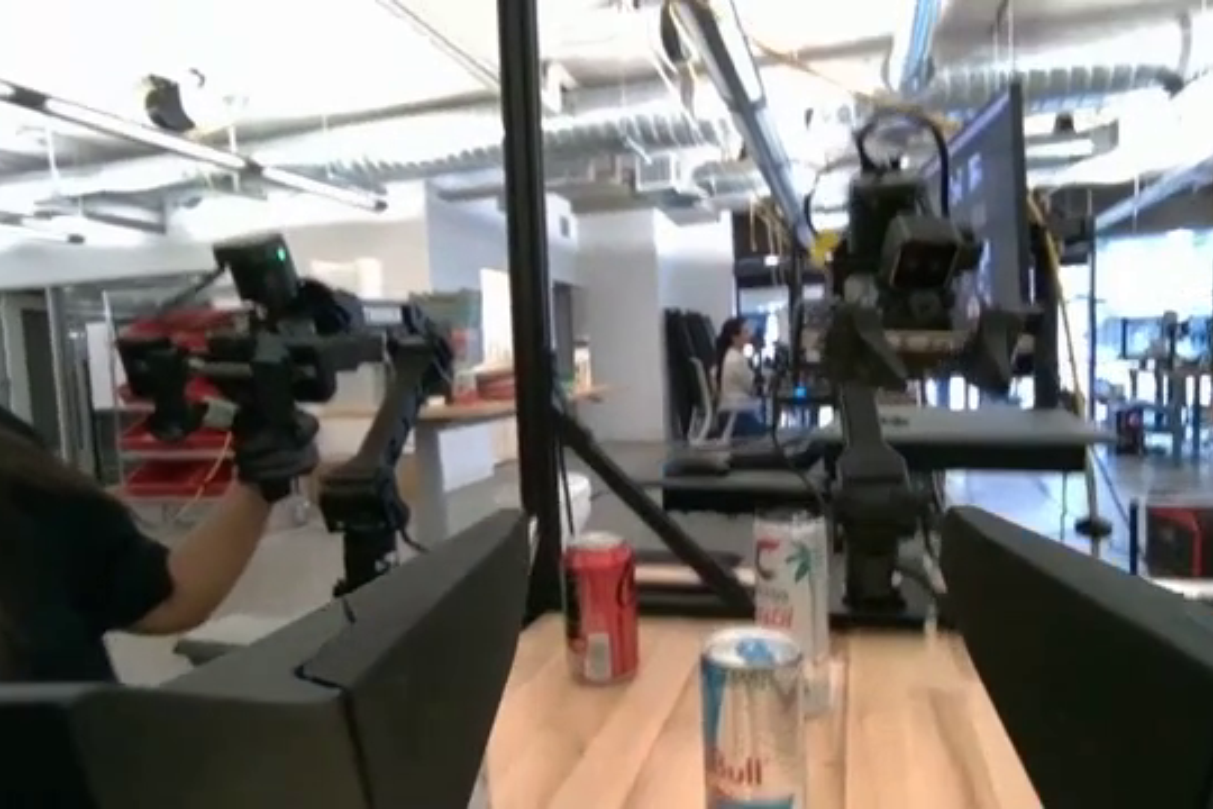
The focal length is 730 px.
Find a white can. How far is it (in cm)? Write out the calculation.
Pixel: (787, 560)
Endpoints: (758, 613), (828, 611)
Apparent size = sqrt((828 - 758)^2 + (613 - 611)^2) = 70 px
Physical size: about 5.5 cm
Distance = focal length * physical size / apparent size = 730 * 5.5 / 70 = 57.4 cm
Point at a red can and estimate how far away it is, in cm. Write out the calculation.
Pixel: (603, 650)
Endpoints: (598, 533), (604, 683)
Apparent size = sqrt((604 - 598)^2 + (683 - 533)^2) = 150 px
Physical size: about 12.6 cm
Distance = focal length * physical size / apparent size = 730 * 12.6 / 150 = 61.3 cm
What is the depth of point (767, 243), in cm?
496.4
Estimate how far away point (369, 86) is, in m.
4.192
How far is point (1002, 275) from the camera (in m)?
1.045
